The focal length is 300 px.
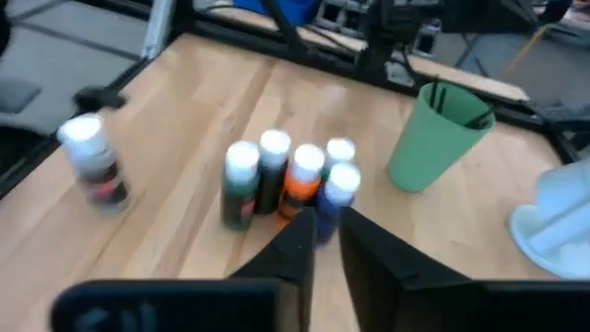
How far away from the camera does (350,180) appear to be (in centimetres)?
25.6

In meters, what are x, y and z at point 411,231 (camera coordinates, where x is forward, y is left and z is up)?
(0.356, -0.137, -0.076)

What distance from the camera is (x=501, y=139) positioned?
0.531m

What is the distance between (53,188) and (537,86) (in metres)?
3.316

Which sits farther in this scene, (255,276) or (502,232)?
(502,232)

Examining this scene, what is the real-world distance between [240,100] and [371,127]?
21.0cm

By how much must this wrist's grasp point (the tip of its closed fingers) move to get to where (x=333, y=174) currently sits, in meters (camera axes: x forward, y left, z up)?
(0.148, -0.021, 0.013)

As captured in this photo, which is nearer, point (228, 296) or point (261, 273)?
point (228, 296)

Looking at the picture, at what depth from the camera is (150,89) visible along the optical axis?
43.3 cm

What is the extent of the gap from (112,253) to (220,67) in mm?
343

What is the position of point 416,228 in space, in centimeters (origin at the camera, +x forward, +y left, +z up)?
(36.1, -14.4, -7.2)

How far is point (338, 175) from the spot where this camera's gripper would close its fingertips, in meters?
0.150

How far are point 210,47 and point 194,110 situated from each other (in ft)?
0.605

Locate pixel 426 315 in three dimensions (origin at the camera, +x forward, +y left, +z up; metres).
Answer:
(0.048, -0.021, -0.024)

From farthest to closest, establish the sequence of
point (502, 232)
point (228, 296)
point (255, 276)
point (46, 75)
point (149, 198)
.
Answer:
point (46, 75), point (502, 232), point (149, 198), point (255, 276), point (228, 296)

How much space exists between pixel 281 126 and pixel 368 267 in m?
0.374

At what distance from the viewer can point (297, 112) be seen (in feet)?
1.534

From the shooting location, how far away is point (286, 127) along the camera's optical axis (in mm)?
437

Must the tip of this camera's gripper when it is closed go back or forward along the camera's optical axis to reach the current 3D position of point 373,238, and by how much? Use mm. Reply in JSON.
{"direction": "back", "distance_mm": 31}

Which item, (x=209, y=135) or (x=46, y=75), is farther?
(x=46, y=75)

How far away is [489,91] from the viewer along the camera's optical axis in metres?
0.603

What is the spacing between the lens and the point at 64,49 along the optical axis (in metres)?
1.768

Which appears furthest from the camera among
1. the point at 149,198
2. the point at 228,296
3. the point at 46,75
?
the point at 46,75

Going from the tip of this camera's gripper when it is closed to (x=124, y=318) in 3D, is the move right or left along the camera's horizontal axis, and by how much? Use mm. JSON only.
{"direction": "left", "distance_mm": 32}

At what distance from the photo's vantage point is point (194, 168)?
0.354m

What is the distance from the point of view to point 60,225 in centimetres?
27.8

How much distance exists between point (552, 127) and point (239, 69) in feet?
1.924
